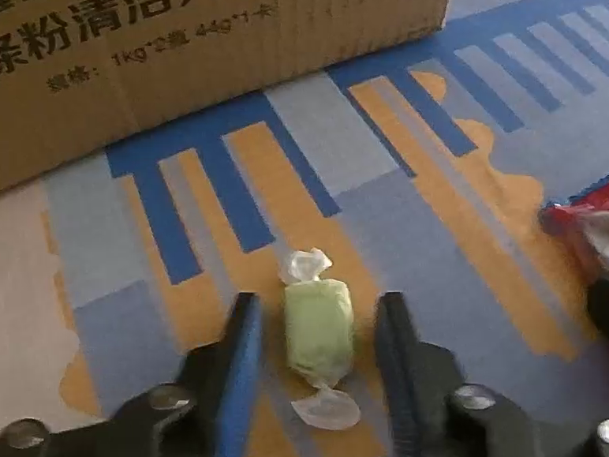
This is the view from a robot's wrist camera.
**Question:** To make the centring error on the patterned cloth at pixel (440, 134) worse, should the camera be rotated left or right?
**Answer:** left

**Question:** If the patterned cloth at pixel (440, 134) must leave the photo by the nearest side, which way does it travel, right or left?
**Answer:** right

